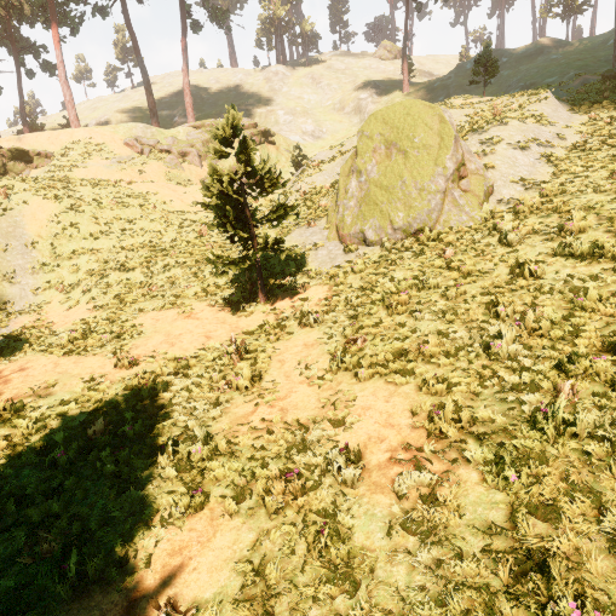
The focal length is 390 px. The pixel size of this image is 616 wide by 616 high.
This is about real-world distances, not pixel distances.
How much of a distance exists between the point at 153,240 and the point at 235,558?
17.2m

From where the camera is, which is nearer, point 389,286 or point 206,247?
point 389,286

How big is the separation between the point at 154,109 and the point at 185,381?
4331 cm

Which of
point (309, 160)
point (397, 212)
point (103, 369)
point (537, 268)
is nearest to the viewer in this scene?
point (537, 268)

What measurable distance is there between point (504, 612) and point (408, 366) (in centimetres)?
428

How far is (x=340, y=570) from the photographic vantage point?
4389 mm

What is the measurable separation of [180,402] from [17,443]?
304 centimetres

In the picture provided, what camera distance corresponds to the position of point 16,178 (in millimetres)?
19066

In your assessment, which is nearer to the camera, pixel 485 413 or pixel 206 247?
pixel 485 413

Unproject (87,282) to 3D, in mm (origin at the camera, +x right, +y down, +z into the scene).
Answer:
(-9887, -1173, 16739)

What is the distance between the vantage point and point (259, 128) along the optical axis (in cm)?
3796

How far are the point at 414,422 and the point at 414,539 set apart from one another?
194cm

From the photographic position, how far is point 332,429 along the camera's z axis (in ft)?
21.6

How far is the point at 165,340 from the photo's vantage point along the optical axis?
11.5 metres

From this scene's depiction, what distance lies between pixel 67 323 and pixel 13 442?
26.8 ft

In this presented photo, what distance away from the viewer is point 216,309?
13.5 metres

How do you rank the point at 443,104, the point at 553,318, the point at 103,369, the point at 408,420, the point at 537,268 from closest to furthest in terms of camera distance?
the point at 408,420
the point at 553,318
the point at 537,268
the point at 103,369
the point at 443,104

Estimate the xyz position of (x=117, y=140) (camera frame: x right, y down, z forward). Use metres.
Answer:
(-16.86, -14.84, 32.36)

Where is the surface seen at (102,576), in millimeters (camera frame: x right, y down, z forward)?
(-2536, 3273, 4856)

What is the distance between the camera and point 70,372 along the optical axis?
32.7ft

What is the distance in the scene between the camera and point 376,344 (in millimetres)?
8812

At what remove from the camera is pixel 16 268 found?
1788cm

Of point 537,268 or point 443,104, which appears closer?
point 537,268
